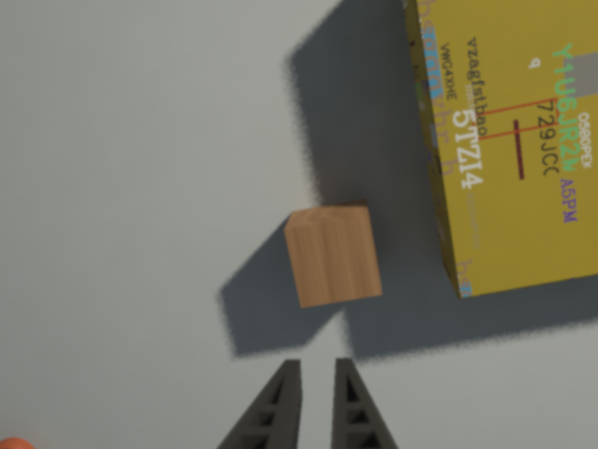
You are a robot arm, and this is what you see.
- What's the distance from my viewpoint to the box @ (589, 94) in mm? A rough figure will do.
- 178 mm.
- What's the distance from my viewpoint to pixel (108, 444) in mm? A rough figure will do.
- 271 mm.
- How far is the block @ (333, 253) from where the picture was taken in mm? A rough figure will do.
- 207 mm.
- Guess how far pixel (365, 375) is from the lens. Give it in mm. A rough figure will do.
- 251 mm.
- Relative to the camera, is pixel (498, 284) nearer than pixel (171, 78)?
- Yes.
